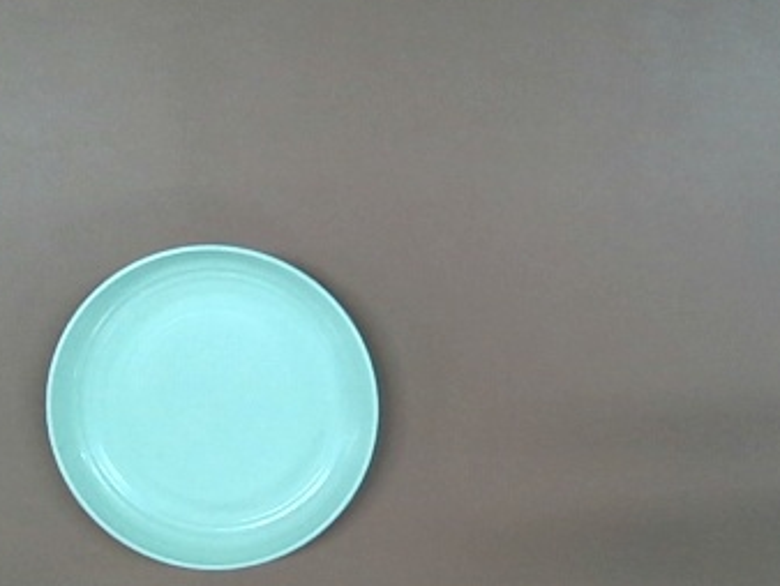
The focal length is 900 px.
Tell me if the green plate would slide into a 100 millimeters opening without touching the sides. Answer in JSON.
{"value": false}
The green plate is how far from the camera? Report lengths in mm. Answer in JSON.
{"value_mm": 557}
